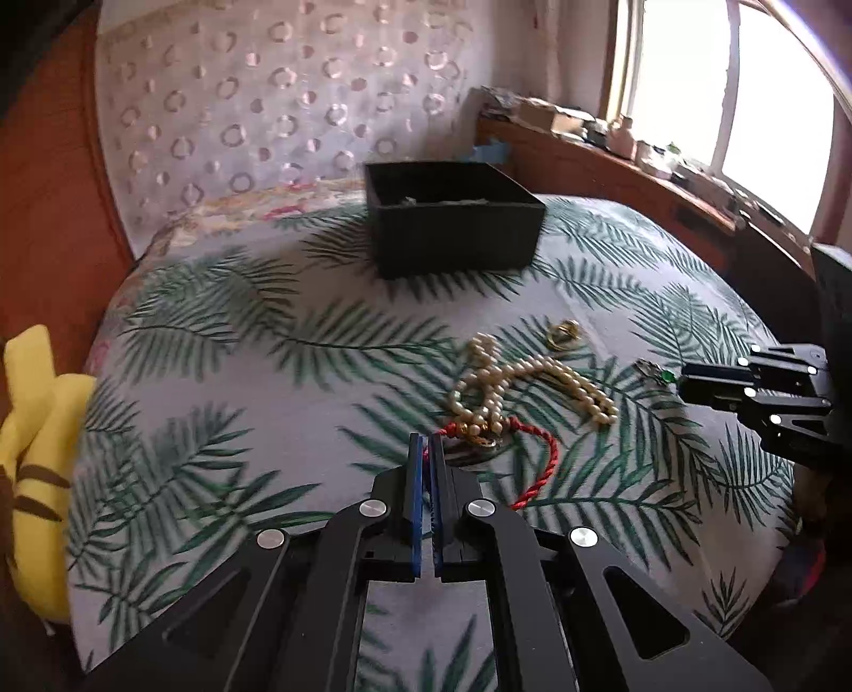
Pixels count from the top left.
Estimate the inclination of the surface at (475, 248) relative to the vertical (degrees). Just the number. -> 1
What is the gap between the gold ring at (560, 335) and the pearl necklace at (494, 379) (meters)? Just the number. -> 0.015
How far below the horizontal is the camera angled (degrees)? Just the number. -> 46
